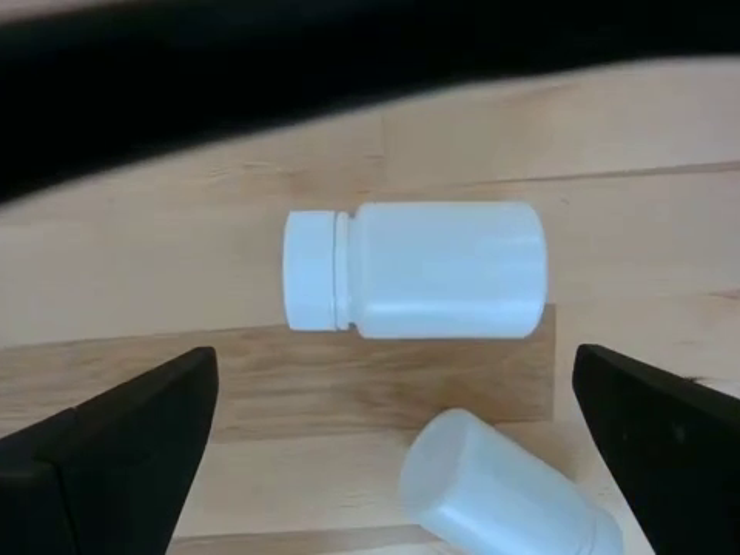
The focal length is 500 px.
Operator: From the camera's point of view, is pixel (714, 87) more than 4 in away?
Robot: yes
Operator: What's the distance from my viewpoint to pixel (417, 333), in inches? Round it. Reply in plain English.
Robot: Looking through the camera, pixel (417, 333) is about 6 in away.
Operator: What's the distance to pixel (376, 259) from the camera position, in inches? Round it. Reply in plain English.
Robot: The distance from the camera to pixel (376, 259) comes out to 5 in.
